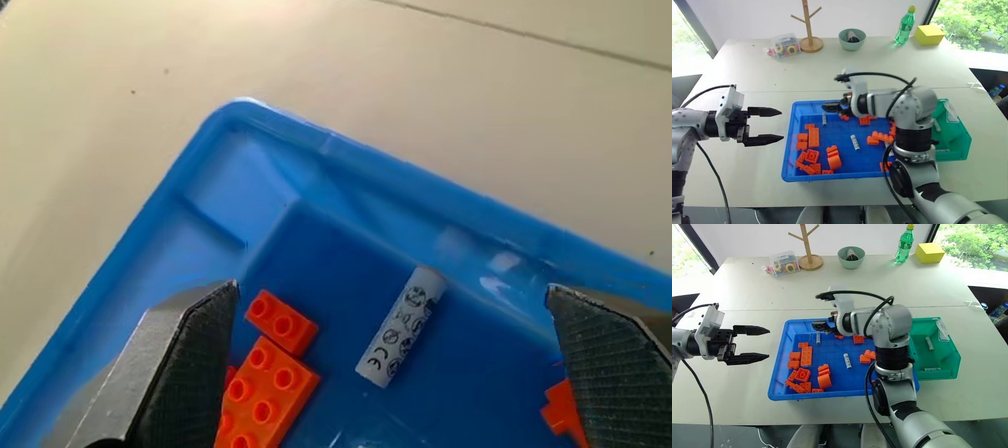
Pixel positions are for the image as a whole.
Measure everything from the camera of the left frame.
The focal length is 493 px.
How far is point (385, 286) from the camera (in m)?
0.195
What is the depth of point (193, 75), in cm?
31.3
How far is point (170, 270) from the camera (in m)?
0.212
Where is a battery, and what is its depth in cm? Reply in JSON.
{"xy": [401, 323], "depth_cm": 18.4}
